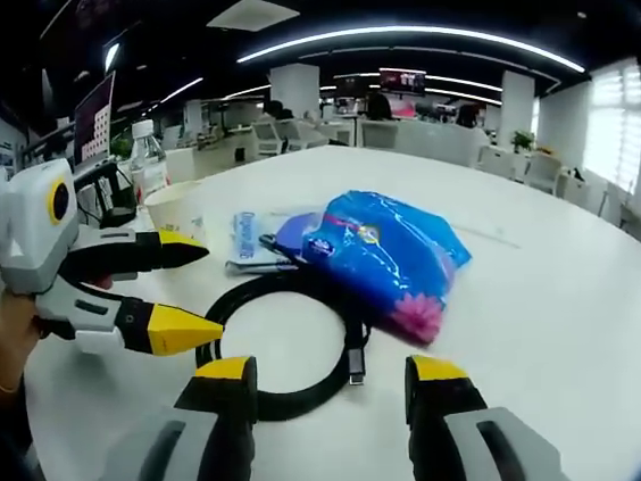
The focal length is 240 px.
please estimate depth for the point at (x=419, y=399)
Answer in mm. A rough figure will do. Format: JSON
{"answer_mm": 69}

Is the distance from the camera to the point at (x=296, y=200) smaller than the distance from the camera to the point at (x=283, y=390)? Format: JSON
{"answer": false}

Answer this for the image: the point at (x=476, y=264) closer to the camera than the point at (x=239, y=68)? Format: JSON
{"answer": true}

